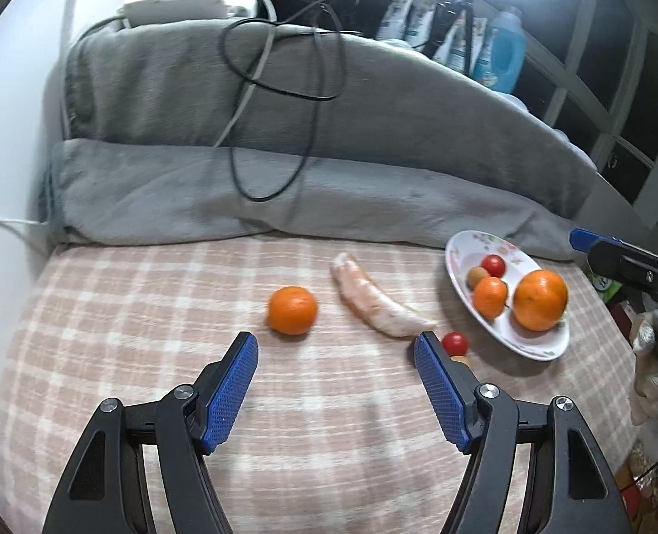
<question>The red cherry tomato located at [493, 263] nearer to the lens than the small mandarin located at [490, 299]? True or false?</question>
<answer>False</answer>
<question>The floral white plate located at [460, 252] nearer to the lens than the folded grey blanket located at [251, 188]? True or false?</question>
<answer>False</answer>
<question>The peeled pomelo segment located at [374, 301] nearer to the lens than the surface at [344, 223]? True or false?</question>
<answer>True</answer>
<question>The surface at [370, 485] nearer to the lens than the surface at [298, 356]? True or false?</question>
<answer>True</answer>
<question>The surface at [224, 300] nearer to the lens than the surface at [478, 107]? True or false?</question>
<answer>True</answer>
